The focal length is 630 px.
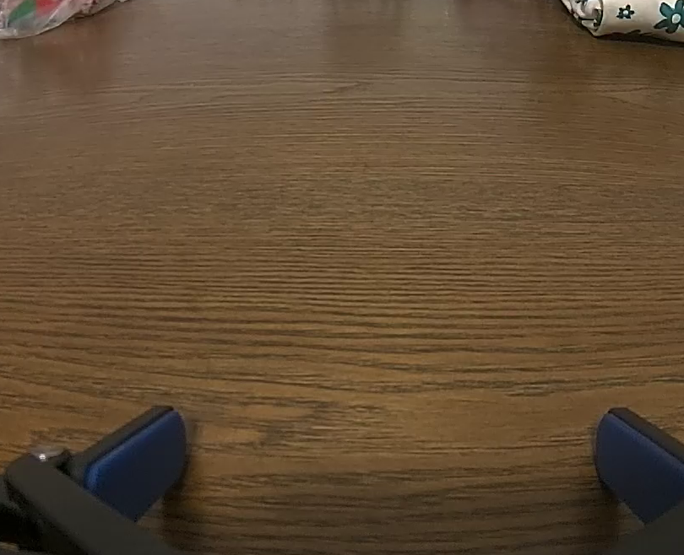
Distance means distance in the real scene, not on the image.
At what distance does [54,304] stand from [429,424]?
133mm

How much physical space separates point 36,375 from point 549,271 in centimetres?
17.1

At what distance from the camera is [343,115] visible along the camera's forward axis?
307mm

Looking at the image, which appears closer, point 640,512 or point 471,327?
point 640,512

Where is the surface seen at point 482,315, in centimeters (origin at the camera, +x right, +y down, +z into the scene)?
(4.3, 1.2, 19.2)

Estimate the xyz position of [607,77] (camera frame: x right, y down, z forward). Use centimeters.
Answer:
(16.1, -12.3, 34.6)

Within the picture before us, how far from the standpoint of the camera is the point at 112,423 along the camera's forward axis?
0.536ft

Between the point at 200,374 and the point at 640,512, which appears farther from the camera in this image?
the point at 200,374

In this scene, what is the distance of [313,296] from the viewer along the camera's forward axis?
202 millimetres

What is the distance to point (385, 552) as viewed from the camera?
0.133 meters

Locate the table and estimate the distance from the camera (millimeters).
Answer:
(394, 182), 253 millimeters

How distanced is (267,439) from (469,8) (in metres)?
0.415

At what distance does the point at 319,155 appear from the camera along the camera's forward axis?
0.274 metres

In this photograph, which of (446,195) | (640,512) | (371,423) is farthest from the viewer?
(446,195)

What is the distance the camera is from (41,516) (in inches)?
2.98

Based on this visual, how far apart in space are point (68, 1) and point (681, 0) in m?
0.504

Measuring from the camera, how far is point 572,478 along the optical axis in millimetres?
144

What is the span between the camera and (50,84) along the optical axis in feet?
1.230
